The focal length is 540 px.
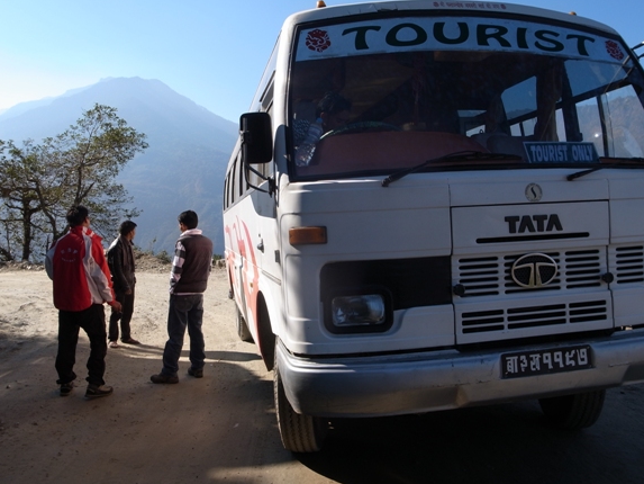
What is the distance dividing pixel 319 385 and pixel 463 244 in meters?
1.06

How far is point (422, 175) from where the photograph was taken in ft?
9.63

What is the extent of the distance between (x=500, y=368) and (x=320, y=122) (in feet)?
5.82

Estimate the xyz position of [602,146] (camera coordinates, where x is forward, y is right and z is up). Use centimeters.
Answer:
(349, 183, 62)

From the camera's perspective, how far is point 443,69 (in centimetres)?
351

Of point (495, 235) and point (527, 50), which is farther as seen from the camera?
point (527, 50)

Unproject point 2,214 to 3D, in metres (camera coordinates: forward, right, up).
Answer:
(27.07, -16.08, 1.39)

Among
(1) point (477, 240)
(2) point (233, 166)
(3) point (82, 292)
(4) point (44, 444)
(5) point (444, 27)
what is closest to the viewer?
(1) point (477, 240)

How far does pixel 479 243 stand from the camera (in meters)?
2.90

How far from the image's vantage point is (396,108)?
136 inches

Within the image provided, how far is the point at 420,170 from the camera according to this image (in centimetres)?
297

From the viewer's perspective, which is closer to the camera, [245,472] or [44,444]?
[245,472]

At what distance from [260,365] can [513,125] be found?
4.38m

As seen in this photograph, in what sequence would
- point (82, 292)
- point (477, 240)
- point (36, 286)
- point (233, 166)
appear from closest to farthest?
point (477, 240), point (82, 292), point (233, 166), point (36, 286)

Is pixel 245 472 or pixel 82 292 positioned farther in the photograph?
pixel 82 292

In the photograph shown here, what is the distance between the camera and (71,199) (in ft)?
90.9

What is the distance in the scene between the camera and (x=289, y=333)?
2.97m

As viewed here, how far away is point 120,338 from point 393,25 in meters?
7.01

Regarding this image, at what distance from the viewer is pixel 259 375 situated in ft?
20.6

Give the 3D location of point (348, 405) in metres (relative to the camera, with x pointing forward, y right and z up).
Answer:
(2.77, 0.14, -0.84)

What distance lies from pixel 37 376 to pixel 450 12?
19.5ft

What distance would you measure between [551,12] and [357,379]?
2.87m

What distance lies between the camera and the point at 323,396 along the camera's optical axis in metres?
2.78
